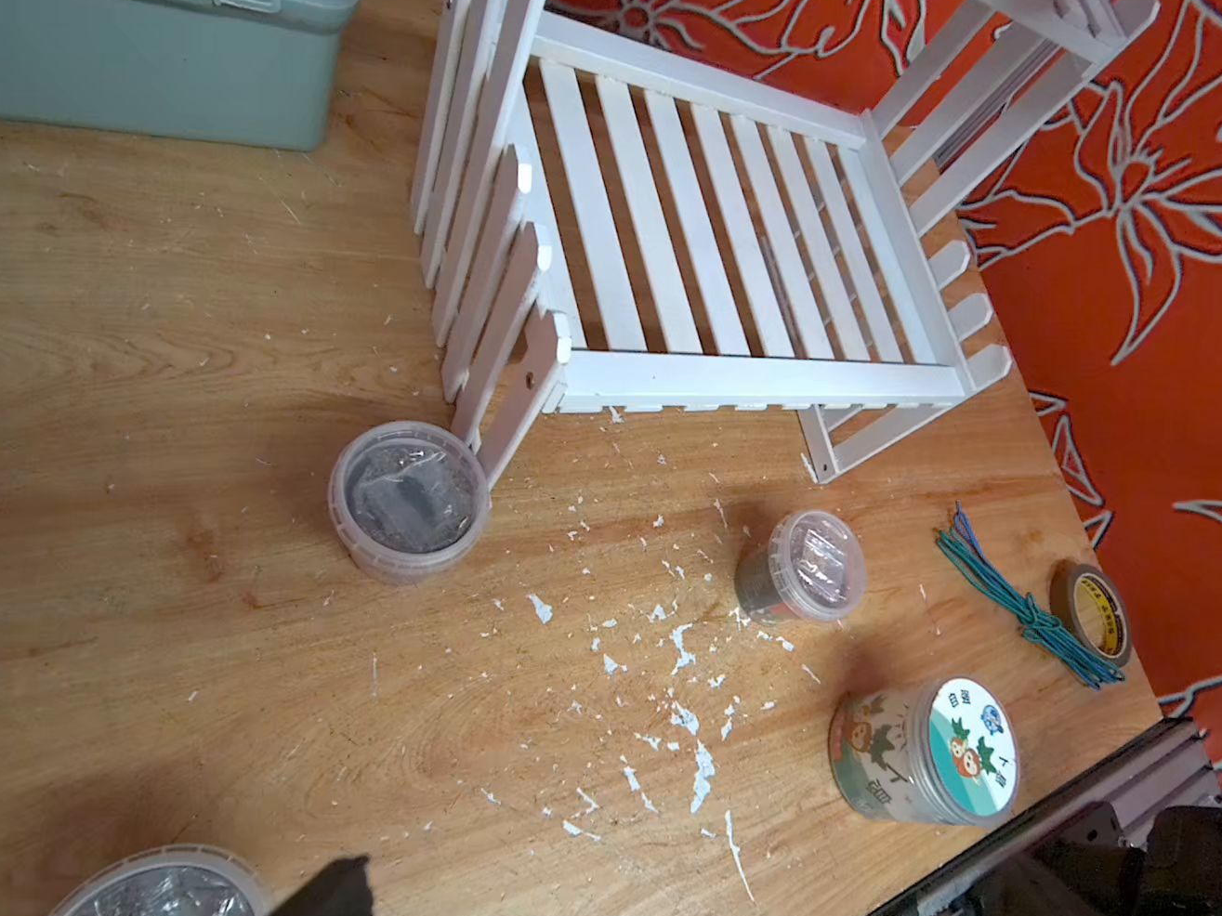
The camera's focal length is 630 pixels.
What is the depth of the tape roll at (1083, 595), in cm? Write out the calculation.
Physical size: about 10.9 cm
Edges: (1058, 568), (1130, 656)
Apparent size = sqrt((1130 - 1058)^2 + (656 - 568)^2) = 114 px
Depth = focal length * physical size / apparent size = 630 * 10.9 / 114 = 60.2 cm
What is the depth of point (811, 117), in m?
0.42
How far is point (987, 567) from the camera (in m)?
0.57
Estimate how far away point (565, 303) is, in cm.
27.6
